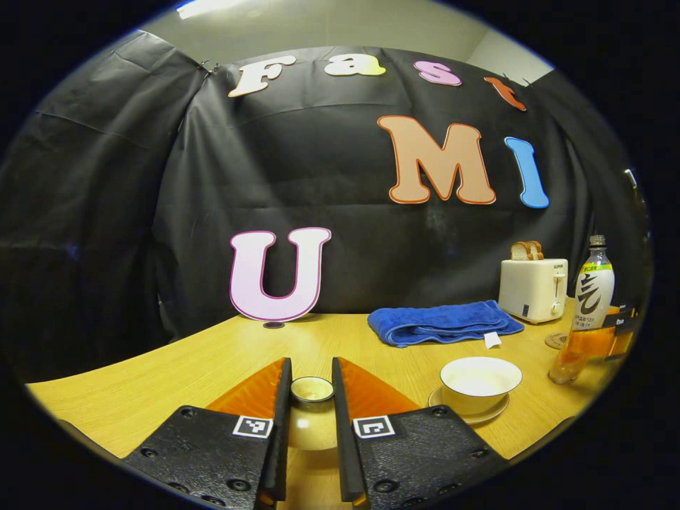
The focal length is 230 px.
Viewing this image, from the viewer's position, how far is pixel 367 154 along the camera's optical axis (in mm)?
596

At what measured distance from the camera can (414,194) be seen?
1.899 feet

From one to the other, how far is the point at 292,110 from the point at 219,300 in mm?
771

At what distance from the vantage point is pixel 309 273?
0.61 meters

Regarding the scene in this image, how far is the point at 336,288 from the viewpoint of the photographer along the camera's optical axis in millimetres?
628

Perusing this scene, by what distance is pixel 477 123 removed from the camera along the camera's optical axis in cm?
55.7

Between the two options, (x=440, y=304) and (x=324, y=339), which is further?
(x=440, y=304)

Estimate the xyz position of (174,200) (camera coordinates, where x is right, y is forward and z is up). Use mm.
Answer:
(-597, 648, 235)

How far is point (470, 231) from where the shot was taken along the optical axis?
1.862 ft

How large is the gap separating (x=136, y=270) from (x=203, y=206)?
36.5 centimetres

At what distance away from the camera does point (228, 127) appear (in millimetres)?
662

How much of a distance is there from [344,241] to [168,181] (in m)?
0.72

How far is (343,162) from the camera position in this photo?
606 mm

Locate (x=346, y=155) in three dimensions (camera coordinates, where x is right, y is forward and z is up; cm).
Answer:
(2.5, 60.4, 32.8)

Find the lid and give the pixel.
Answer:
[311, 390]

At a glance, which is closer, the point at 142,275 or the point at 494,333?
the point at 494,333

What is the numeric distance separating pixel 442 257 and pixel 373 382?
0.56 meters
